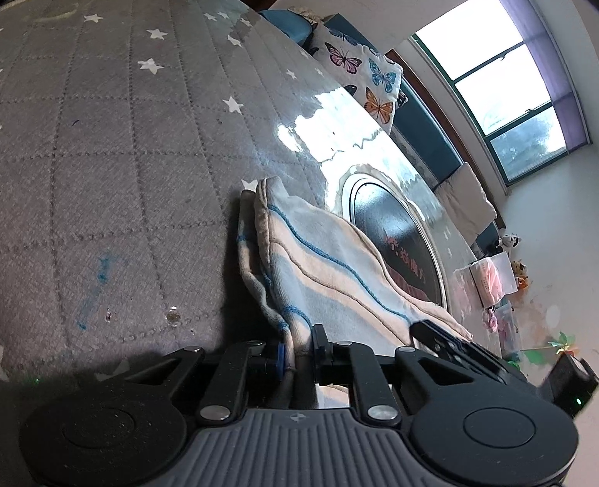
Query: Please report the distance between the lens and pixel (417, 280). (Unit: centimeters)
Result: roughly 36.9 cm
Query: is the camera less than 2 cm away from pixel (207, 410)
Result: no
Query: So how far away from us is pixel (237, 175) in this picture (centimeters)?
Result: roughly 21.1 cm
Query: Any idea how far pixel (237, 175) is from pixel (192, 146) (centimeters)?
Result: roughly 4.1 cm
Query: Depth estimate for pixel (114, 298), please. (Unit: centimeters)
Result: roughly 11.4 cm
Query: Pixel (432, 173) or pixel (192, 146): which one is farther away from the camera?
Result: pixel (432, 173)
